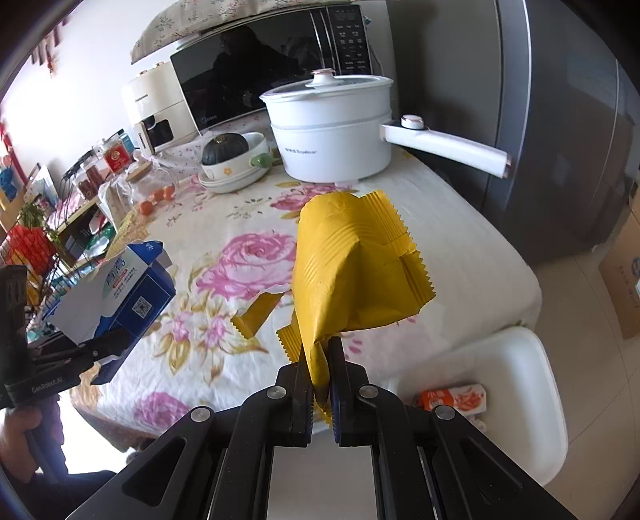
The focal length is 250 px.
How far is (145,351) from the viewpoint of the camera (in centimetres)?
26.4

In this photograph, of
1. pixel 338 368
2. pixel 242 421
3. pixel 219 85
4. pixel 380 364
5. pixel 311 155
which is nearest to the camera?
pixel 242 421

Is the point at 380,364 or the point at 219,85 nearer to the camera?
the point at 380,364

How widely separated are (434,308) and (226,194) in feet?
1.467

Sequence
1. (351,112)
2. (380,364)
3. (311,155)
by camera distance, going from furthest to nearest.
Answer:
(311,155) → (351,112) → (380,364)

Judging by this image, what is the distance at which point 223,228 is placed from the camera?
1.289 ft

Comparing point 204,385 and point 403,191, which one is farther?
point 403,191

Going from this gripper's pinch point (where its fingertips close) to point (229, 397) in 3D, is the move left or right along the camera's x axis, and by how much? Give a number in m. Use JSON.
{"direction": "left", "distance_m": 0.094}

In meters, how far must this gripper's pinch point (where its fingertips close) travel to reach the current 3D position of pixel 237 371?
0.146

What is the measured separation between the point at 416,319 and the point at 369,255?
0.614 feet

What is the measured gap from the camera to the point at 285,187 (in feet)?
1.433

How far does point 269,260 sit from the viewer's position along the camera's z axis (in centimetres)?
32.3

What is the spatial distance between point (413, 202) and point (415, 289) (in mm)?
317

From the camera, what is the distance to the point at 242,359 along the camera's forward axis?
23.9 cm

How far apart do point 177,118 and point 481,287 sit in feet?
2.638

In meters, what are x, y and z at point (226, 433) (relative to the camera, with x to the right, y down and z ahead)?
(-0.030, 0.047, 0.062)

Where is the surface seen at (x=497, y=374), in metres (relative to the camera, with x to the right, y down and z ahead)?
(0.284, 0.150, 0.304)

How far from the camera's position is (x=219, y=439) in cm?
6.0

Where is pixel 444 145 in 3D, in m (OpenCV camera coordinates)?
(0.176, -0.196, 0.284)

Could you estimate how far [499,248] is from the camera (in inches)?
10.52

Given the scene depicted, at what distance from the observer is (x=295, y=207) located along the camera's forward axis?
1.277 ft

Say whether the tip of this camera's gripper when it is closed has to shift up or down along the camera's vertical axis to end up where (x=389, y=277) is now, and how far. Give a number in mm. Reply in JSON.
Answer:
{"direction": "up", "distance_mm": 38}

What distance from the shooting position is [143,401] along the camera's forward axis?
8.66 inches

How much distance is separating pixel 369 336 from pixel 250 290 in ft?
0.506

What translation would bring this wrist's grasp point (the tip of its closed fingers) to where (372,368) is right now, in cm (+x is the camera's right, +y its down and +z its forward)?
(4.5, 4.3, 8.3)

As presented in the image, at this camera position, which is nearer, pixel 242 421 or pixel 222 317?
pixel 242 421

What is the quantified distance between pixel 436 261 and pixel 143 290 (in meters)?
0.310
